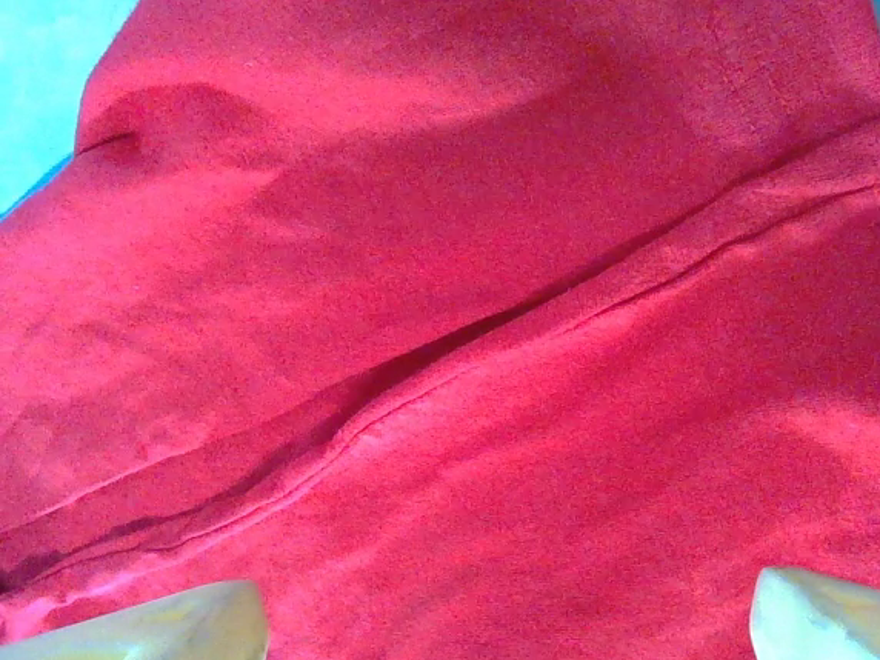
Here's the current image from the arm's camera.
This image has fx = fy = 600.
How big a vertical shift, in the gripper's frame, aims the gripper at the red cloth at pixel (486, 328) (mm)? Number only. Positive means down.

-17

How far must you still advance to be level with the red cloth (mm)? Number only.

76

What side-to-side motion aligns the claw with the red cloth (mm)? Number only. Positive means right.

-4

